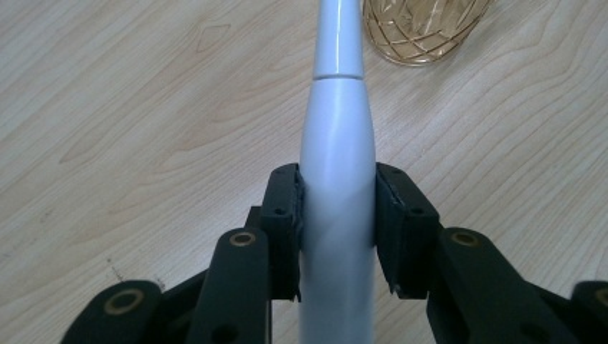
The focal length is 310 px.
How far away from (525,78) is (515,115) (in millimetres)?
27

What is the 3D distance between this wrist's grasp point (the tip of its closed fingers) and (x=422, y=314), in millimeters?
116

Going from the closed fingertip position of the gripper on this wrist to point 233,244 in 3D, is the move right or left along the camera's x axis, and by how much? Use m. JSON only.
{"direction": "left", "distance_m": 0.026}

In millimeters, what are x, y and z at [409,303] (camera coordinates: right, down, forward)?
(61, 76, 181)

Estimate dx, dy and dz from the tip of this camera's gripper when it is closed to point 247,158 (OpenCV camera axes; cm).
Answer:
(-4.7, -1.7, 9.4)

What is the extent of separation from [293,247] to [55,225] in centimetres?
21.8

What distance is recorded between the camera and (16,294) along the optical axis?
0.676 ft

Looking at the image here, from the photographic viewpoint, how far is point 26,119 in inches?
9.09

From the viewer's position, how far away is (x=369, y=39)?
21.4cm

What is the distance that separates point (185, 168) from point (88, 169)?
7.3 cm

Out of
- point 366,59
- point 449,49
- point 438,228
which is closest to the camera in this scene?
point 438,228

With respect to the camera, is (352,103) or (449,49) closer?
(352,103)

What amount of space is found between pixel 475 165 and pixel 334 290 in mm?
145

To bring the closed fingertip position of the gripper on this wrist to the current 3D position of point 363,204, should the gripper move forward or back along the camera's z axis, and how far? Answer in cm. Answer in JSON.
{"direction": "back", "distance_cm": 2.3}

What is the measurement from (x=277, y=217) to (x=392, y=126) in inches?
5.81

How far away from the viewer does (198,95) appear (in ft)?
0.72

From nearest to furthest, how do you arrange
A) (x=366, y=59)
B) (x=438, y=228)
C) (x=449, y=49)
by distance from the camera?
(x=438, y=228) → (x=449, y=49) → (x=366, y=59)

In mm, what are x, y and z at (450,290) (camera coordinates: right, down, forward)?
(29, 24, 62)

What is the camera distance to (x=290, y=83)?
0.704ft

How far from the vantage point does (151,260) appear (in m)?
0.20

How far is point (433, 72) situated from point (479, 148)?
58 mm

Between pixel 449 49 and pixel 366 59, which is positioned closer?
pixel 449 49

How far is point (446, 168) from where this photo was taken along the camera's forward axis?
19.3 cm

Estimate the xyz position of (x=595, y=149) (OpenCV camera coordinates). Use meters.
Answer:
(0.176, -0.014, 0.186)

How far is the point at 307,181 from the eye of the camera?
0.09 m

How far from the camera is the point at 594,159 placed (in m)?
0.18

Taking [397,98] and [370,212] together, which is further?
[397,98]
